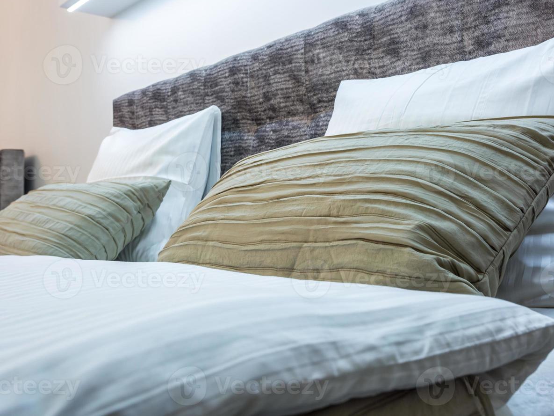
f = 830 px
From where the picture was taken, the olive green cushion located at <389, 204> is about 839 mm away.
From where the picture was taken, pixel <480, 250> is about 798 mm away.
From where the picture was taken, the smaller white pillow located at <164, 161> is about 1642 mm away.
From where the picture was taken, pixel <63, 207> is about 1405 mm away.
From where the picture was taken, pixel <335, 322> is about 595 mm away.
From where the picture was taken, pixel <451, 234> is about 795 mm away.
